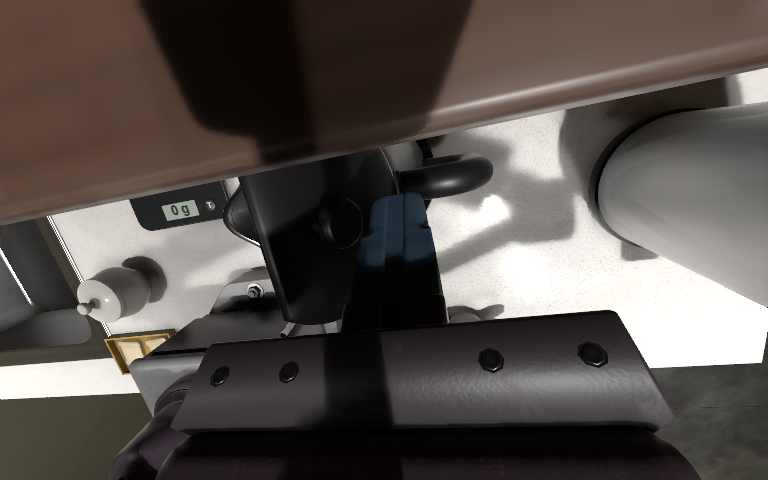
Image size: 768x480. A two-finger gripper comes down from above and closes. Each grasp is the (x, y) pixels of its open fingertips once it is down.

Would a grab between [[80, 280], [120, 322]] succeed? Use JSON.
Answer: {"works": true}

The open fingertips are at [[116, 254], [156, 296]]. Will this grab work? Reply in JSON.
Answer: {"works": false, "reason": "misses"}

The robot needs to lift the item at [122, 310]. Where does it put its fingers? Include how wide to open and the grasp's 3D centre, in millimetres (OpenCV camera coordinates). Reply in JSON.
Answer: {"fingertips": [[86, 275], [121, 322]], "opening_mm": 90, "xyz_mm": [-450, 96, 481]}

